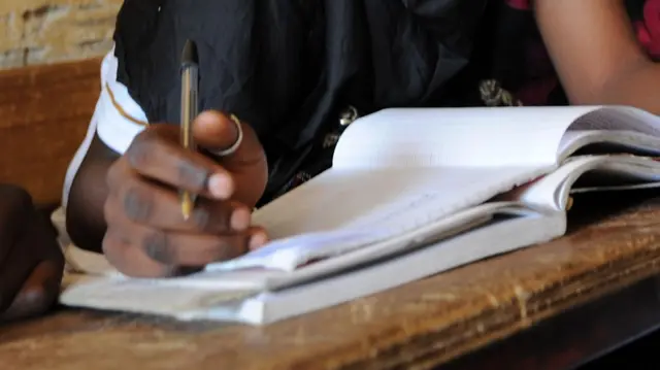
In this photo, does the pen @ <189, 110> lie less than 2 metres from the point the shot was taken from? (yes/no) yes
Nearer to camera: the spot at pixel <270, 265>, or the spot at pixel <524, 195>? spot at pixel <270, 265>
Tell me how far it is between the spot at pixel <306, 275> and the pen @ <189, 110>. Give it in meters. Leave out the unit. 0.156
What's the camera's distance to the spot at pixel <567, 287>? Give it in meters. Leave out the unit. 1.014
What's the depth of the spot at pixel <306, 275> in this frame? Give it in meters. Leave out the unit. 0.991
